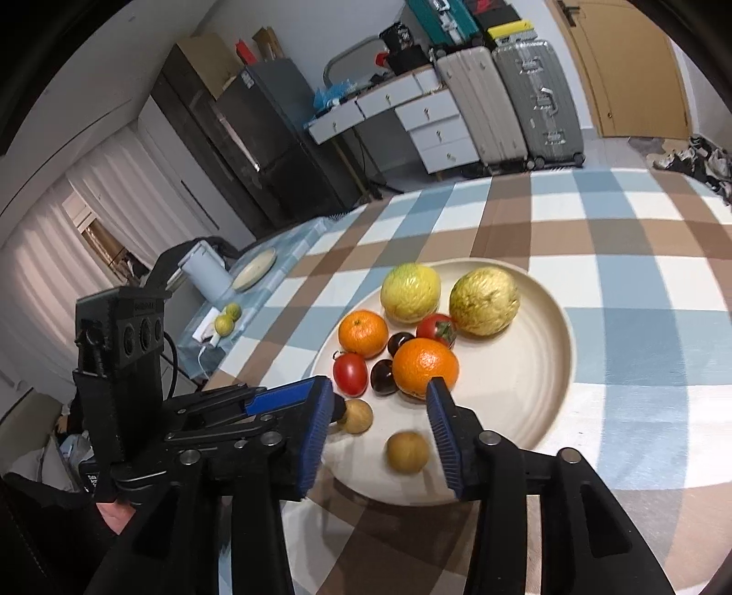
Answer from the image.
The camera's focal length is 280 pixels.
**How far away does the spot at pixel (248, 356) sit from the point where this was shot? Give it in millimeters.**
364 millimeters

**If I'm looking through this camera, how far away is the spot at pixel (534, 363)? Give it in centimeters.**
16.4 centimeters

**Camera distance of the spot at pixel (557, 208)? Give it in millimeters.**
263 millimeters

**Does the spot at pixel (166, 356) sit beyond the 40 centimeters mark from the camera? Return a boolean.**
True

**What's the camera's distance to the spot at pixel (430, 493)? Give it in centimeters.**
12.9 centimeters

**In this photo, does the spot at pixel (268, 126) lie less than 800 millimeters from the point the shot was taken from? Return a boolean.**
False

